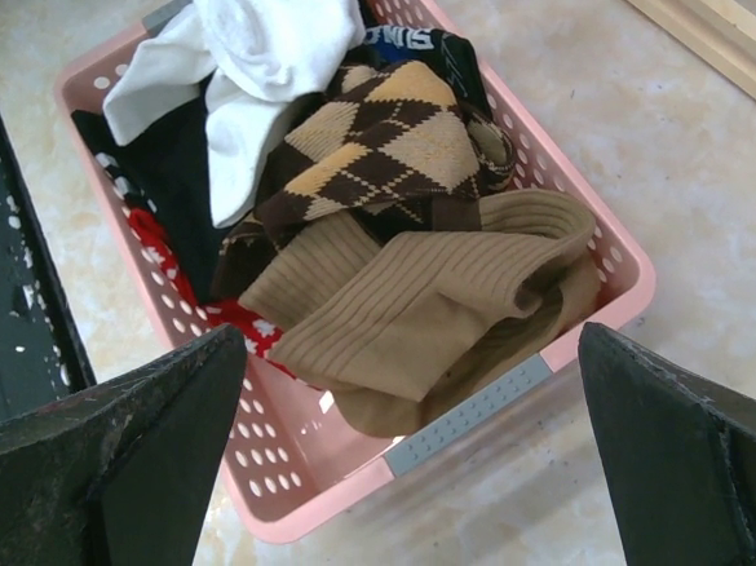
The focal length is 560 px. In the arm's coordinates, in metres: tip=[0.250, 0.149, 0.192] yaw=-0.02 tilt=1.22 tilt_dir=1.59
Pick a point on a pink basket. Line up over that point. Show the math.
Pink basket: at (303, 465)
Going straight down, the gripper lands at: (446, 401)
Offset right in the picture ≈ -0.081 m
Offset up in the picture ≈ -0.033 m
Picture right, in the arm's axes = (cos(yaw), sin(yaw)) = (cos(-0.02), sin(-0.02)) = (1.000, -0.020)
Picture up, in the arm's axes = (-sin(yaw), cos(yaw)) = (0.020, 1.000)
Move = offset right * picture right + offset up * picture up = -0.081 * (1.000, -0.020) + (-0.033) * (0.020, 1.000) = (-0.082, -0.031) m
New position = tip + move = (0.250, 0.149) + (-0.082, -0.031) = (0.168, 0.118) m
Distance to move = sqrt((-0.082)^2 + (-0.031)^2) = 0.088 m
Already lined up (within 0.02 m)? 0.088 >= 0.02, so no
